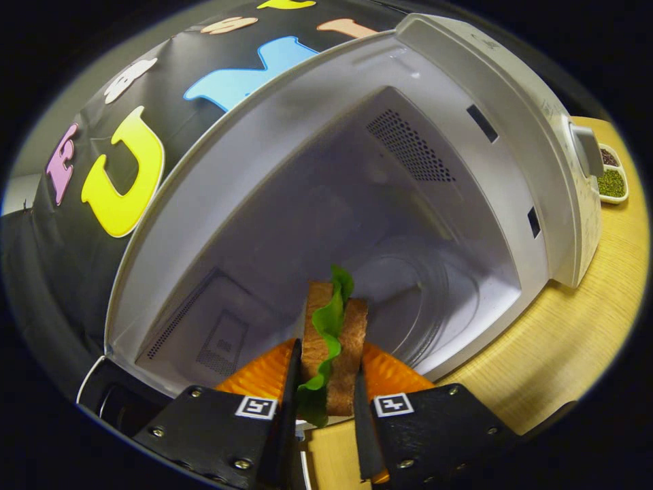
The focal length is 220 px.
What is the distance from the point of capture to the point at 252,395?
69 mm

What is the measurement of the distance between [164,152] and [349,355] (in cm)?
50.3

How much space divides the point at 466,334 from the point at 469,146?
0.139 metres

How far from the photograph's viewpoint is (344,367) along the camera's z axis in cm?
10.3

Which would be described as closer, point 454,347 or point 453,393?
point 453,393

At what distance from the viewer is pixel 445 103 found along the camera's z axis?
0.064m

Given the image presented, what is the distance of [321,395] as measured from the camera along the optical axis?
92 millimetres

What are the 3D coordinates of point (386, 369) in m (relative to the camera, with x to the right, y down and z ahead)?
(0.032, 0.075, 0.096)

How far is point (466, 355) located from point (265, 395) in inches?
5.61

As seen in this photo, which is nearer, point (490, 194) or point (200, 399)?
point (200, 399)

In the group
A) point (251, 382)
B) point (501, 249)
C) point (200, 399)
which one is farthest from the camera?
point (501, 249)

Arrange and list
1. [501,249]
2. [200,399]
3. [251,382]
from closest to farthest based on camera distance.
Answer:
[200,399], [251,382], [501,249]

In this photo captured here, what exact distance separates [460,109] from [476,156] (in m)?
0.027

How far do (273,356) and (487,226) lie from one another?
6.13 inches

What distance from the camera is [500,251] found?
0.363ft

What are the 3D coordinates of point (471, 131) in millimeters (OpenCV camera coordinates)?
(66, -59, 70)

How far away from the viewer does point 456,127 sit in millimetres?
71

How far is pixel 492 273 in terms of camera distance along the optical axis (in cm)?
13.7

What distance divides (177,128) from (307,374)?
1.747 feet

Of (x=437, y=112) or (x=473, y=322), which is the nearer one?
(x=437, y=112)

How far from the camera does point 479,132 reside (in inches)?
2.70

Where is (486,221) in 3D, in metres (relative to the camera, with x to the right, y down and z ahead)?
(0.095, -0.016, 0.103)

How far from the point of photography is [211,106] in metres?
0.326
